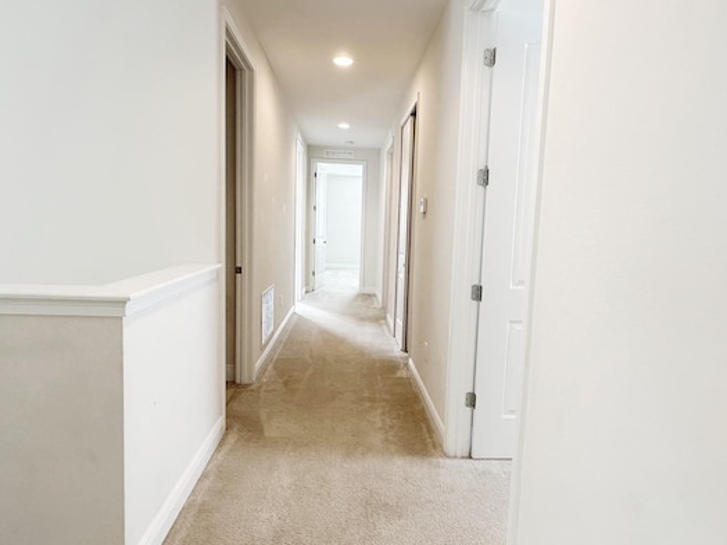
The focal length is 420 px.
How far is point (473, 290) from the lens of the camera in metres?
2.09

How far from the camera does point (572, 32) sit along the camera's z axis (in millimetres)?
1054

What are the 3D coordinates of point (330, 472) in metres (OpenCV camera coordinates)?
(-0.16, 0.98, 2.10)

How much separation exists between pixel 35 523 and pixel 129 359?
0.57 m

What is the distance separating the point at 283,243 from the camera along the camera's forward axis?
4.58 metres

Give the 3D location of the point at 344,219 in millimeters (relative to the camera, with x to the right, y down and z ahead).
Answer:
(-476, -1391, 11176)

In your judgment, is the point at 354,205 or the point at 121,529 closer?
the point at 121,529

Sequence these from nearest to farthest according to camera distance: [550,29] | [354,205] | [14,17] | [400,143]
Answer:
[550,29] → [14,17] → [400,143] → [354,205]

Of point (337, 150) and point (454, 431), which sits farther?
point (337, 150)

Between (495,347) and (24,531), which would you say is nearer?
(24,531)

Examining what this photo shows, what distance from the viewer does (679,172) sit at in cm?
70

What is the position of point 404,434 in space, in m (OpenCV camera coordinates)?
(0.24, 0.95, 2.49)

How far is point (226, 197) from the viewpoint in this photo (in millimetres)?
3060

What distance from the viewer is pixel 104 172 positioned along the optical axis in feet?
6.97

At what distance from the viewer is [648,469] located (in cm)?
76

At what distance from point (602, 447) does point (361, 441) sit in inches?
66.5

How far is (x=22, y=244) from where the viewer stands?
7.05 feet

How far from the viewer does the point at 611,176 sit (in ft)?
2.92

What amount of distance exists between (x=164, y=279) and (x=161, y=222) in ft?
2.08

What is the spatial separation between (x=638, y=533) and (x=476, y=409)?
1418 millimetres

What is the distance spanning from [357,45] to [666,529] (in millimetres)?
3222

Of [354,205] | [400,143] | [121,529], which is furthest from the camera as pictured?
[354,205]

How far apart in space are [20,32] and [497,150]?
91.7 inches
